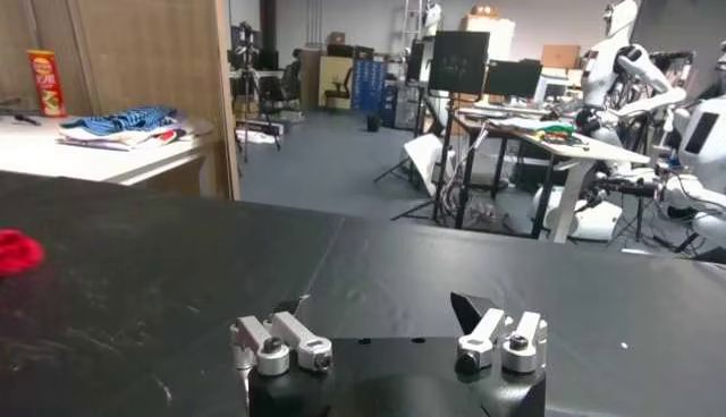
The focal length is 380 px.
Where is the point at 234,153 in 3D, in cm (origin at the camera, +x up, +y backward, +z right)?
(18.3, -111.3, -39.1)

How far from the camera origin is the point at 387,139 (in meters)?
5.334

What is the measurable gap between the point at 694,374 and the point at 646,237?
2857mm

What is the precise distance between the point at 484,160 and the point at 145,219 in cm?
378.8

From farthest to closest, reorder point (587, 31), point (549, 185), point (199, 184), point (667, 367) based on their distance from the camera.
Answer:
point (587, 31)
point (549, 185)
point (199, 184)
point (667, 367)

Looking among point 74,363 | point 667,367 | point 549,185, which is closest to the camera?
point 74,363

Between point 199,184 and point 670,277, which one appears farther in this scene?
point 199,184

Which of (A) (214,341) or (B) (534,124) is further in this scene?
(B) (534,124)

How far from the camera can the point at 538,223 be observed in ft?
7.522

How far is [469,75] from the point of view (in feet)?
6.606

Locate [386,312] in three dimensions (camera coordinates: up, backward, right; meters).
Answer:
(-0.109, -0.419, 0.023)

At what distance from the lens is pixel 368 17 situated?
6.859 meters

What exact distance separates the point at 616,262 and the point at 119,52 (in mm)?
1646

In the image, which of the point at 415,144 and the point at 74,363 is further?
the point at 415,144

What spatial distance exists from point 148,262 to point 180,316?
0.425 ft

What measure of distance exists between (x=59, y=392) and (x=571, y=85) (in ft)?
20.243

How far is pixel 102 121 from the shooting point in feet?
3.331

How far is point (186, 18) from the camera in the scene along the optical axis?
1337 mm

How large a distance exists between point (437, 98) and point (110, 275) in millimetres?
3516

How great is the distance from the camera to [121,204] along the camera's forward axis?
2.065ft

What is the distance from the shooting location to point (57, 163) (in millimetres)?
816

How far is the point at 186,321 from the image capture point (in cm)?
37.9

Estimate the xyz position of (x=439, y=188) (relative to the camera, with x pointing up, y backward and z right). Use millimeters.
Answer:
(164, -2330, 461)
